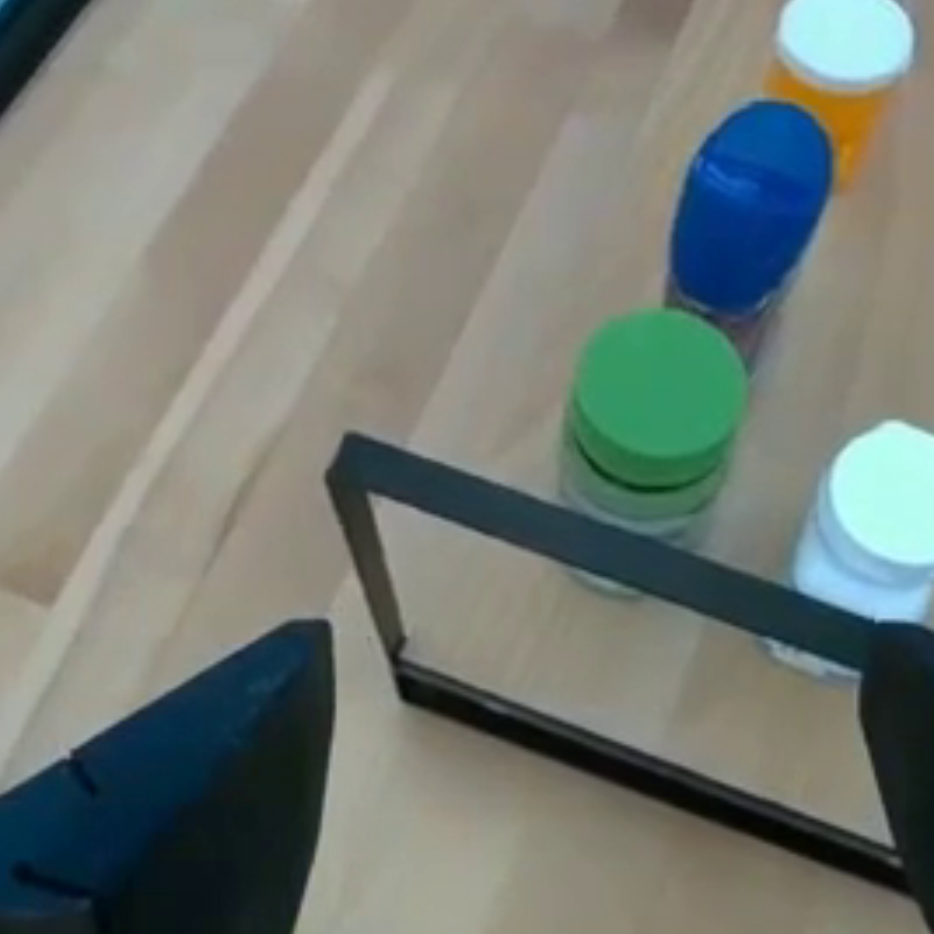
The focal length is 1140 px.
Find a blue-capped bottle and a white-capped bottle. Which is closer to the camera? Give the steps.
Blue-capped bottle: pixel (757, 180), depth: about 31.7 cm
White-capped bottle: pixel (897, 512), depth: about 28.5 cm
Depths: 28.5 < 31.7
Closer: white-capped bottle
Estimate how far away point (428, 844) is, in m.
0.374
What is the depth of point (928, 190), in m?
0.435
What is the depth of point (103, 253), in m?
0.480
